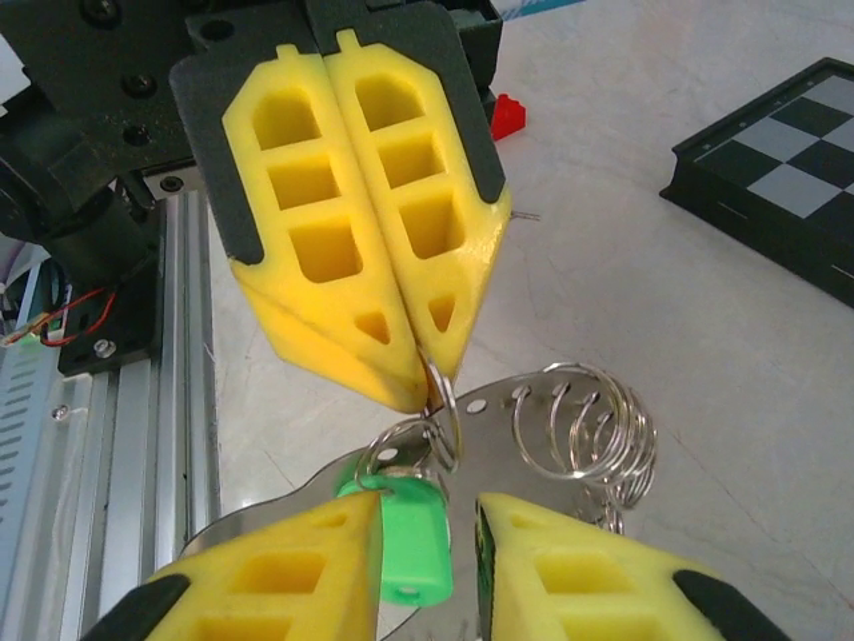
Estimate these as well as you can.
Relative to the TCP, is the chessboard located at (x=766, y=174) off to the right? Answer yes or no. yes
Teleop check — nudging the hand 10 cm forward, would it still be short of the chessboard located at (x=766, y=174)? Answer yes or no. yes
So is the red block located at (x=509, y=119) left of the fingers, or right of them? right
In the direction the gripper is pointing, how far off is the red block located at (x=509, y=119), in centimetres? ~43.6 cm
